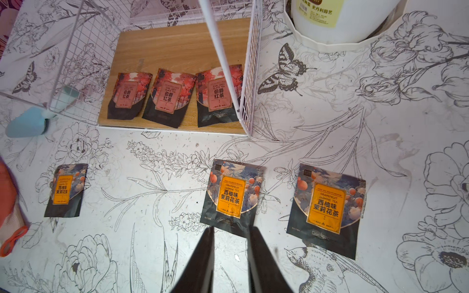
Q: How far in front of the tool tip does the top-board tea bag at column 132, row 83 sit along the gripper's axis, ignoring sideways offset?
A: About 25.5 cm along the axis.
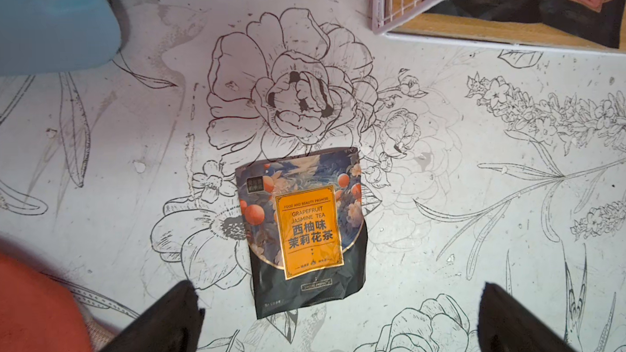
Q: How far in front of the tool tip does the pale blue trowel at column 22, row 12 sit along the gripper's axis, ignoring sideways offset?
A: About 9.0 cm along the axis.
